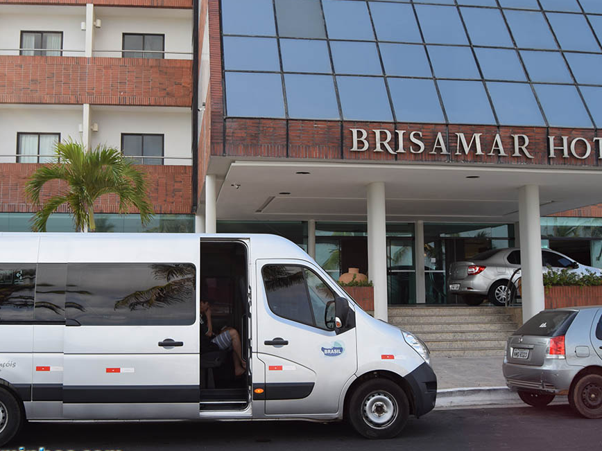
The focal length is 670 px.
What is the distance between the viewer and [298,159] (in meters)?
12.9

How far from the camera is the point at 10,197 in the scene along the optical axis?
65.6ft

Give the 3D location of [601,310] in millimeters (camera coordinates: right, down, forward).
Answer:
(4111, 1162, 9521)

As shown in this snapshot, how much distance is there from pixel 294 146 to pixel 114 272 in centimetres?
607

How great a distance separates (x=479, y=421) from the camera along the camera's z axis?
8863 mm

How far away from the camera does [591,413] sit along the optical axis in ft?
29.7

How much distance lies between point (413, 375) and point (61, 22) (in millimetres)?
18836

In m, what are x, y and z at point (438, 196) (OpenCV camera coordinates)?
(3.49, -0.74, 17.33)

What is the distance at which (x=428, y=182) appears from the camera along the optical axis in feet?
49.7

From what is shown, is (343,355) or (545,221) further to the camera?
(545,221)

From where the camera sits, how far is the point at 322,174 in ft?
46.4

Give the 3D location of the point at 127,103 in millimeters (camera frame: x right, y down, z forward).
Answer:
(-5545, -3917, 21013)

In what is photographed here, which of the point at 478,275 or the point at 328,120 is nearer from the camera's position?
the point at 328,120

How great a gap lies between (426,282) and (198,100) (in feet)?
31.6

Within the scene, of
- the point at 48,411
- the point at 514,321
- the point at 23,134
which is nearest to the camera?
the point at 48,411

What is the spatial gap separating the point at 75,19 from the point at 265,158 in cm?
1269

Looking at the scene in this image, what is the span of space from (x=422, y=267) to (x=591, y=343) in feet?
43.1

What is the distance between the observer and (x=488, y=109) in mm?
14105

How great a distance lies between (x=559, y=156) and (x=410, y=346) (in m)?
7.83

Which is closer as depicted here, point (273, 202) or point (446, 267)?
point (273, 202)

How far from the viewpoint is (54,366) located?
7.07m

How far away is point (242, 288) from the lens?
29.0 ft

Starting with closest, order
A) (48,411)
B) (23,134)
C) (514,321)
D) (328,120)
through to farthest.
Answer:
(48,411), (328,120), (514,321), (23,134)
